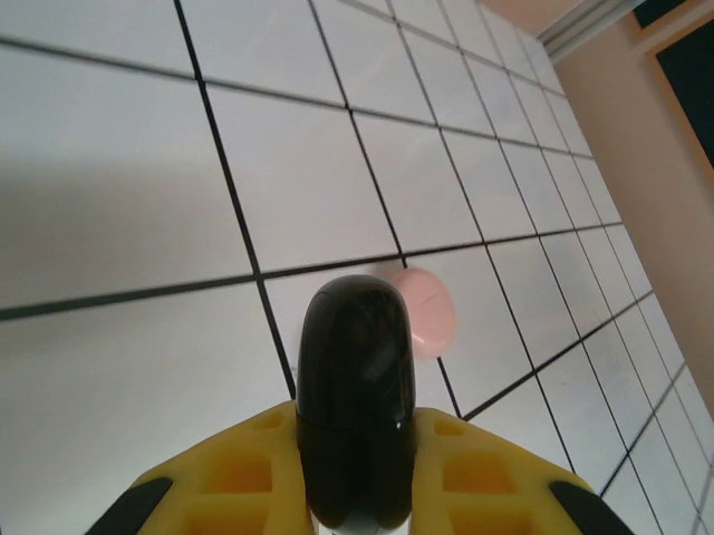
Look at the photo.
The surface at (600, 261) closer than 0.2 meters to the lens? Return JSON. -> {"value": false}
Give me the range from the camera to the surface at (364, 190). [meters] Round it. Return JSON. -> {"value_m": 0.26}
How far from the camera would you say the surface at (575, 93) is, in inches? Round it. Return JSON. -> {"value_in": 28}
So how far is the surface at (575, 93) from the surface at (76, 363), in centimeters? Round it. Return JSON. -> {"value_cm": 78}
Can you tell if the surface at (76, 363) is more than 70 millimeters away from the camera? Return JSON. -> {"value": true}
